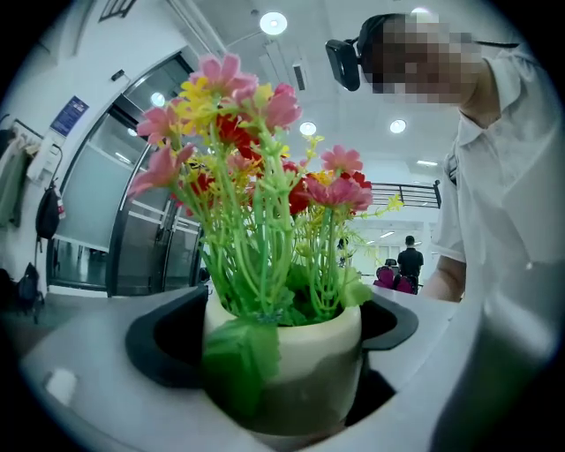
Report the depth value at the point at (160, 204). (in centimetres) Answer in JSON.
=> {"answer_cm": 173.0}
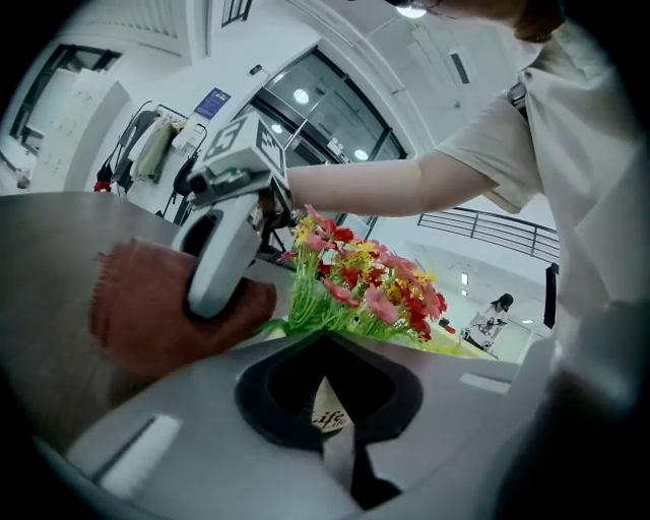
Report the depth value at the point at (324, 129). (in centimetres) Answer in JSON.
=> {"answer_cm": 234.7}
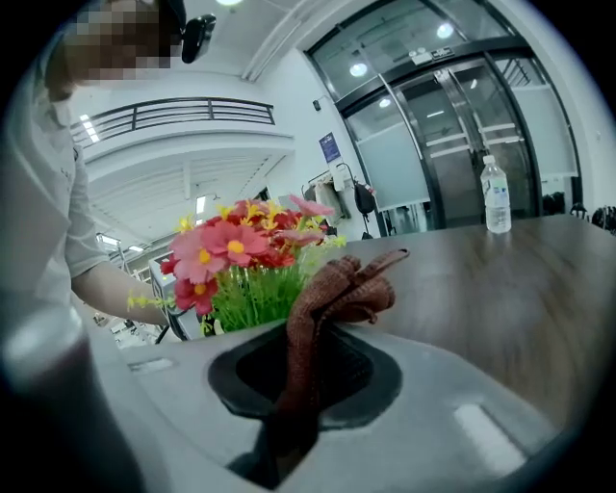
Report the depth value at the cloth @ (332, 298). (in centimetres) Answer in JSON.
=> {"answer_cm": 8.5}
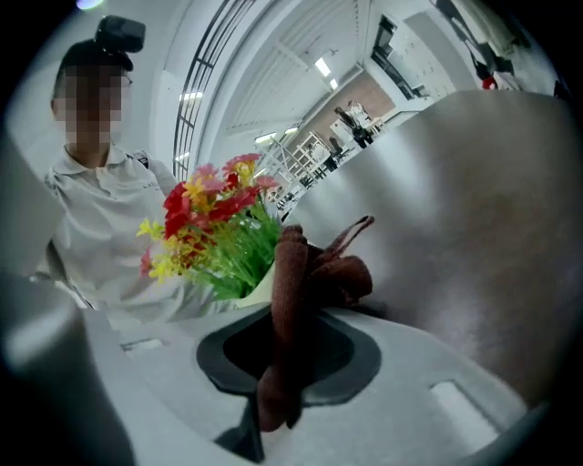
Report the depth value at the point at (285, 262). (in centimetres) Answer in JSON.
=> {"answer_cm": 8.3}
